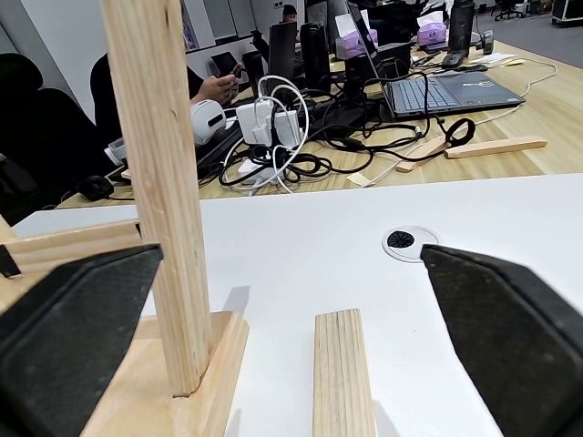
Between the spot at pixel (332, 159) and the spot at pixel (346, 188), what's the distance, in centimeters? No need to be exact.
12 cm
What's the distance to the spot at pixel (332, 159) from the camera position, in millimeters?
518 mm
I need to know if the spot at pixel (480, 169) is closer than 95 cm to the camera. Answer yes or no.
yes
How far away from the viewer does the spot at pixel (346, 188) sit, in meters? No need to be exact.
0.42 m
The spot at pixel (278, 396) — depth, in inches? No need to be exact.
8 in
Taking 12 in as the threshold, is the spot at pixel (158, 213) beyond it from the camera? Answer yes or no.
no
